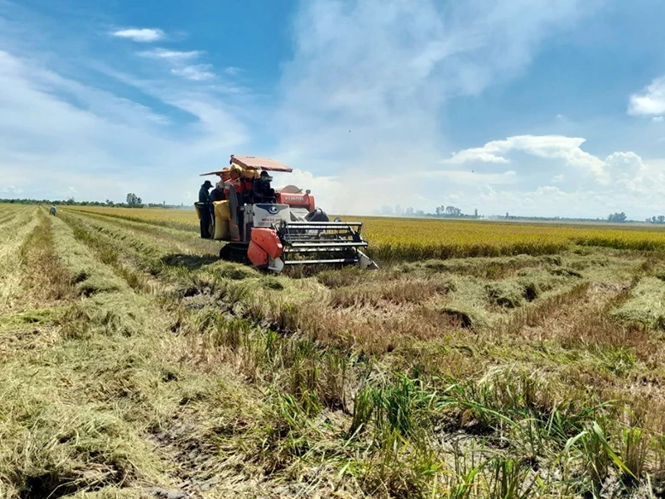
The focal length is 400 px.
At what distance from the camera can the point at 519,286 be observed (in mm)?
8074

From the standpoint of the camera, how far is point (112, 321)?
16.1ft

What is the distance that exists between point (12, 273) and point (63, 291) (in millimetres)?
2884

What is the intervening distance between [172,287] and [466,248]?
33.2ft

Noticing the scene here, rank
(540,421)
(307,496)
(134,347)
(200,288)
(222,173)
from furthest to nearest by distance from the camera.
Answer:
(222,173) > (200,288) > (134,347) > (540,421) > (307,496)

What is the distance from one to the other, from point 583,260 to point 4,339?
15112mm

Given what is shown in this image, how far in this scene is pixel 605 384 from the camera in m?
3.70

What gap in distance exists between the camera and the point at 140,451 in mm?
2526

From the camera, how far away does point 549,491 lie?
2141 millimetres

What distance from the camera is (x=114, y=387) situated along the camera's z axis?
3.37 metres

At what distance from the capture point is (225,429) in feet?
9.27

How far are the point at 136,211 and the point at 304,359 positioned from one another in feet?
176

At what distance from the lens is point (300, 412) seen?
2.86 m

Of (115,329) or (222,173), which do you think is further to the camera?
(222,173)

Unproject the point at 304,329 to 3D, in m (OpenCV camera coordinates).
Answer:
(-0.37, 1.06, 5.20)

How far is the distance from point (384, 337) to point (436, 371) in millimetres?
1159

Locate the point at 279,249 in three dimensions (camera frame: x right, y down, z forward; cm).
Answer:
(-118, 0, 881)

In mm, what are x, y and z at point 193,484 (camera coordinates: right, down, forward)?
(-822, 1397, 2348)

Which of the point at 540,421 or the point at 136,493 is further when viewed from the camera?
the point at 540,421

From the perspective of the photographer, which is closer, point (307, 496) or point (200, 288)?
point (307, 496)

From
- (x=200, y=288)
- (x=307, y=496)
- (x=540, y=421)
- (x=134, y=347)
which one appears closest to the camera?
(x=307, y=496)

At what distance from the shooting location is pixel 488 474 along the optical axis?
7.69ft

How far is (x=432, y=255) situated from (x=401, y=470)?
11.6 meters
